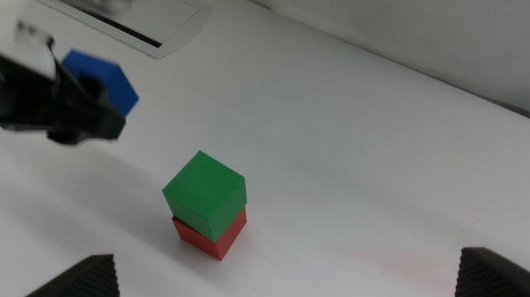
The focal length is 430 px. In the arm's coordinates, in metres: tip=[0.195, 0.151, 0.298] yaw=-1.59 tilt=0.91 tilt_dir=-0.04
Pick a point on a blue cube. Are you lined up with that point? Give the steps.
Blue cube: pixel (115, 84)
Where the gripper would land, going straight down: below the image
Offset right in the image ≈ -0.135 m
Offset up in the image ≈ 0.202 m
Image right, in the arm's axes = (cos(yaw), sin(yaw)) = (cos(-1.59), sin(-1.59)) = (-0.019, -1.000)
Image up, in the arm's axes = (-sin(yaw), cos(yaw)) = (1.000, -0.019)
Move = offset right * image right + offset up * image up = -0.135 * (-0.019, -1.000) + 0.202 * (1.000, -0.019) = (0.205, 0.131) m
Goal = tip + move = (0.195, 0.151) + (0.205, 0.131) = (0.400, 0.282) m
Length of the move = sqrt(0.205^2 + 0.131^2) = 0.243 m
Lined up (within 0.02 m)? 0.243 >= 0.02, so no
